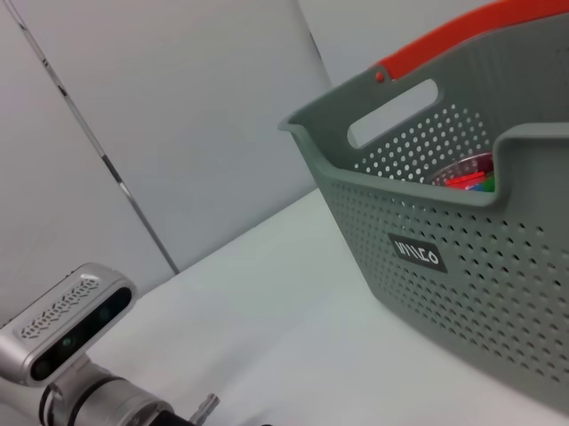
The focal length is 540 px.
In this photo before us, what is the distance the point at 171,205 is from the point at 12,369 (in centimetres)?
53.3

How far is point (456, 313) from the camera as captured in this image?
355mm

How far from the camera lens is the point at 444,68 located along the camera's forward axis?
0.530m

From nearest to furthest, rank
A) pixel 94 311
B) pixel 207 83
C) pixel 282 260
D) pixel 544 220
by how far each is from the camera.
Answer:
1. pixel 544 220
2. pixel 94 311
3. pixel 282 260
4. pixel 207 83

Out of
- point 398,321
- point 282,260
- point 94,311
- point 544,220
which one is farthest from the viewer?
point 282,260

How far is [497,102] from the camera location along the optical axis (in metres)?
0.545

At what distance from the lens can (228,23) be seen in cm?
82.4

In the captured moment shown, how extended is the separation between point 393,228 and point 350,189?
49 mm

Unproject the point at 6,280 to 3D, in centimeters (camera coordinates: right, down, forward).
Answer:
(-41.8, 9.5, 80.0)

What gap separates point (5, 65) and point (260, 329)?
505 millimetres

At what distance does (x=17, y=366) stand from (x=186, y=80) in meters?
0.571

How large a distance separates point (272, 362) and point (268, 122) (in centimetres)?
47.1

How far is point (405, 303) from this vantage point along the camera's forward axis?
0.428 meters

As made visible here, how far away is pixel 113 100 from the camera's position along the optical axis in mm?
793

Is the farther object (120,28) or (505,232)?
(120,28)

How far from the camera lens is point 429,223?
1.045 ft

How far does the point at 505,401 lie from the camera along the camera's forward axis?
353 mm

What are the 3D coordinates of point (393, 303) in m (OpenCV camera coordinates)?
(0.088, 0.075, 0.460)

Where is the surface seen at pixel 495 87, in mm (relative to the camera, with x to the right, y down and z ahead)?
(203, -127, 538)

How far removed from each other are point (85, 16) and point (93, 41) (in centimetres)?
3.4

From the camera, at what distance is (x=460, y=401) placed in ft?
1.213

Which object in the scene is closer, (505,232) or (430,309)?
(505,232)
